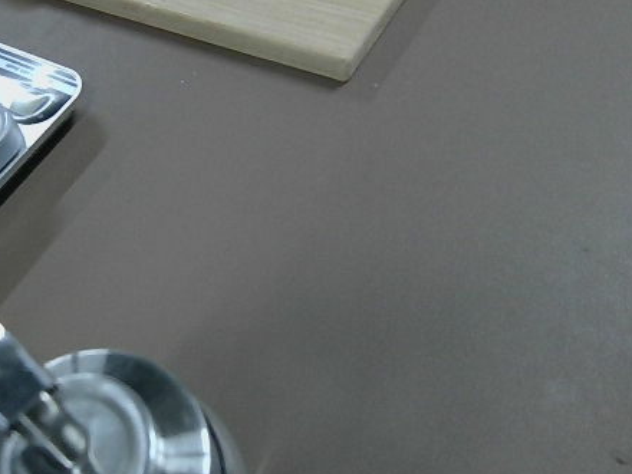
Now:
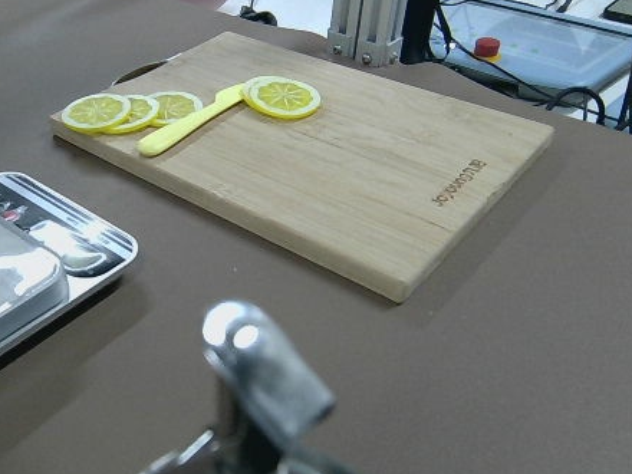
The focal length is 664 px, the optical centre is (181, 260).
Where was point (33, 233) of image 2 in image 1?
out of view
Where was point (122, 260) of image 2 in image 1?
[69, 97]
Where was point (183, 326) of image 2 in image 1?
[141, 151]
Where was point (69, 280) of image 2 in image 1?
[22, 129]
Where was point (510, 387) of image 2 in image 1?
[454, 142]
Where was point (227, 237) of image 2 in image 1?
[170, 49]
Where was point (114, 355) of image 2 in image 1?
[81, 191]
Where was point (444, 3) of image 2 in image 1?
out of view
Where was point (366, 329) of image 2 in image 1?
[315, 115]
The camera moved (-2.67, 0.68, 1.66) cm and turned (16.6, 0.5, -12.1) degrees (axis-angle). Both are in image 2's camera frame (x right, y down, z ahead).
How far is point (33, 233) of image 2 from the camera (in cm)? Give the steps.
In image 1: out of view, so can't triangulate
Depth ≈ 42.3 cm
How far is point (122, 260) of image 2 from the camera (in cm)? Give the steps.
In image 1: (69, 97)
Lens distortion: small
Without the rotation = (69, 97) rotated by (-16.6, -0.5, 12.1) degrees = (82, 271)
Shift in x = 82 − 122 = -40 px
Pixels from centre = 82 − 181 = -99 px
Depth = (focal length × move right − pixels from centre × move ahead) / shift = (664 × (-2.67) − (-99) × 1.66) / (-40) = (-1772.88 − (-164.34)) / (-40) = -1608.54 / (-40) = 40.2 cm
